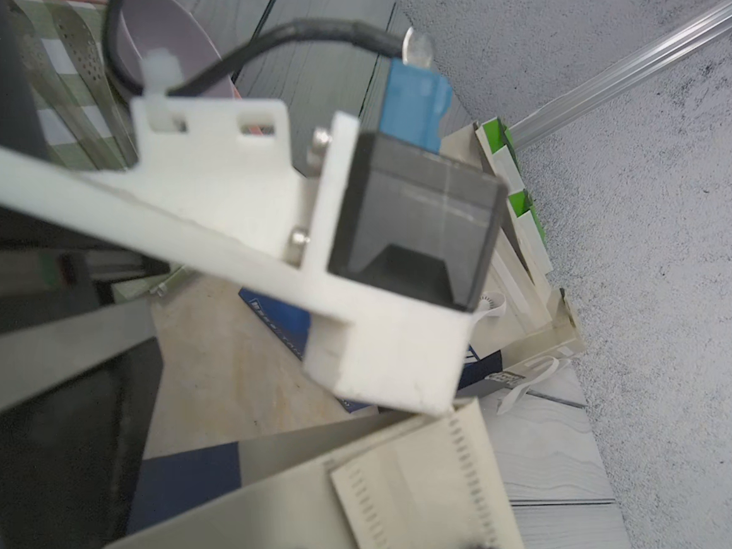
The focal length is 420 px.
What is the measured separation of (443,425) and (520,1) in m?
0.63

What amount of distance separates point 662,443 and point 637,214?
0.30 meters

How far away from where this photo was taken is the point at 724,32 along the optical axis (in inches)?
23.78

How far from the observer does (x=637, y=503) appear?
19.20 inches

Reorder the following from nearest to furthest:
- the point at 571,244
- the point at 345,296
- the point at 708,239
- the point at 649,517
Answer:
the point at 345,296 < the point at 649,517 < the point at 708,239 < the point at 571,244

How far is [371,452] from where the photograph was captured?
86mm

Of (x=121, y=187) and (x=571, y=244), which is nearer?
(x=121, y=187)

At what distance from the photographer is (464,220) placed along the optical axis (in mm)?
79

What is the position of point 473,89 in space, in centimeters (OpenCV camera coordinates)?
(16.6, -25.8, 65.8)

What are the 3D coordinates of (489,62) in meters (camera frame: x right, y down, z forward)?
(0.182, -0.281, 0.629)

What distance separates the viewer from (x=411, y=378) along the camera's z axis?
3.08 inches

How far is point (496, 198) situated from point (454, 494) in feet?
0.19

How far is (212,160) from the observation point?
83 millimetres

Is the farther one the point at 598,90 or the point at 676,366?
the point at 598,90

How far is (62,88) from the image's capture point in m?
0.35

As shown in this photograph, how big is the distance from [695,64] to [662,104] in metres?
0.07

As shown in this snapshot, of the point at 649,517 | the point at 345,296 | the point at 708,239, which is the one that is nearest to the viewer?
the point at 345,296

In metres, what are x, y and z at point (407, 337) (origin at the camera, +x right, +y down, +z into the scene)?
(0.008, 0.011, 0.078)

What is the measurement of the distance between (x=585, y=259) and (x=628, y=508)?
32.4 centimetres

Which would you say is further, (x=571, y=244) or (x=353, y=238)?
(x=571, y=244)

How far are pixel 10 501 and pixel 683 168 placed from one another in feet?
2.44

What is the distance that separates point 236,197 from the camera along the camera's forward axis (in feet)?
0.27

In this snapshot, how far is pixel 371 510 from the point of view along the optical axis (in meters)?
0.09
